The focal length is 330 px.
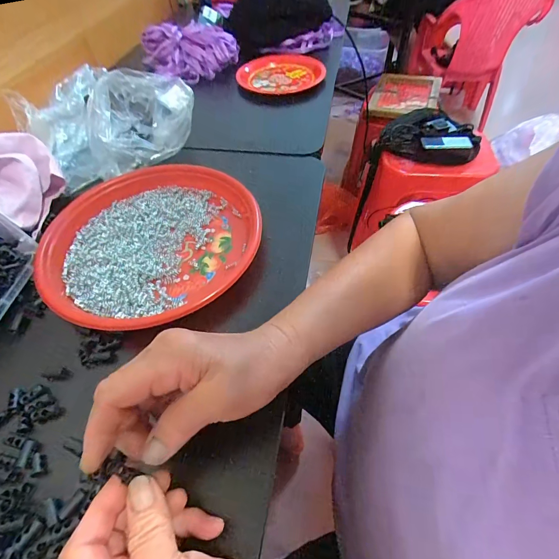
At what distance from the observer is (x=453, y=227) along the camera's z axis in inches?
13.07

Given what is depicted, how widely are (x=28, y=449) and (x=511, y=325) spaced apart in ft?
1.144

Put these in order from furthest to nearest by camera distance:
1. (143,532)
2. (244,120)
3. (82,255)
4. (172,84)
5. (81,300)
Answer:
(244,120) → (172,84) → (82,255) → (81,300) → (143,532)

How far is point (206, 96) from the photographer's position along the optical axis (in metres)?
0.642

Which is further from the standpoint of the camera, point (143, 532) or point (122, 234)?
point (122, 234)

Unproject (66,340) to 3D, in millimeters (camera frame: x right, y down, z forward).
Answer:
(-208, 60, 317)

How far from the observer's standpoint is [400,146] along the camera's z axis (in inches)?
37.50

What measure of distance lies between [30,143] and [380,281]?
0.454m

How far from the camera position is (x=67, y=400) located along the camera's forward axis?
28.8 centimetres

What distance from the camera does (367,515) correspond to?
0.287m

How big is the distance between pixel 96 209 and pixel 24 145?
0.382 feet

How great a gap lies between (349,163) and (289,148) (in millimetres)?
588

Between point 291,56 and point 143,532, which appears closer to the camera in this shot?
point 143,532

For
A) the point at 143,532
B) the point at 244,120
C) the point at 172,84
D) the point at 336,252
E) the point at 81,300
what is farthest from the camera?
the point at 336,252

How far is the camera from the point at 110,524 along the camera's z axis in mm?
185

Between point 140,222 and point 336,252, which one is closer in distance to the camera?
point 140,222

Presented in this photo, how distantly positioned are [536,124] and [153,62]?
1343 mm

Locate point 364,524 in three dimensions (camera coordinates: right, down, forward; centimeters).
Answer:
(7.6, 21.9, 29.0)

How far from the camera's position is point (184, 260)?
0.367 m

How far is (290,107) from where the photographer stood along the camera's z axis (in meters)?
0.614

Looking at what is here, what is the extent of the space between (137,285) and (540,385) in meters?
0.330

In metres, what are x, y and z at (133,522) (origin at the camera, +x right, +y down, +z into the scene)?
(-0.081, 0.135, 0.181)

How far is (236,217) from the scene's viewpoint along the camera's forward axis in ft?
1.327
